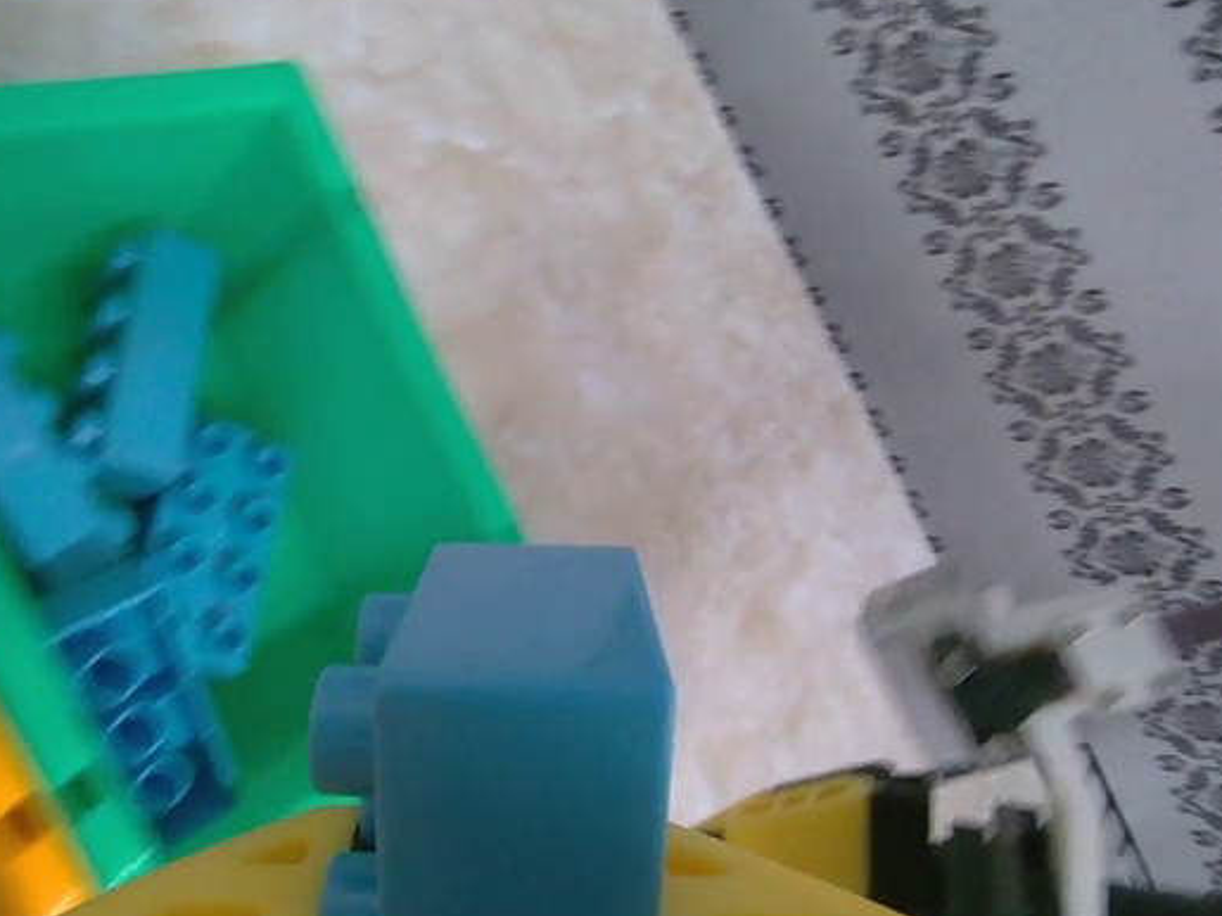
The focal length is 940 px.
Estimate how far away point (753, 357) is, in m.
0.454
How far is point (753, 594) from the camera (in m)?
0.416
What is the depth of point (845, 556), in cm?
47.1
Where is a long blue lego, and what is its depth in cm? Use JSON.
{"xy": [217, 516], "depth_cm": 24.2}
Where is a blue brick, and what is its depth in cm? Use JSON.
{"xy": [110, 622], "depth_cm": 20.0}
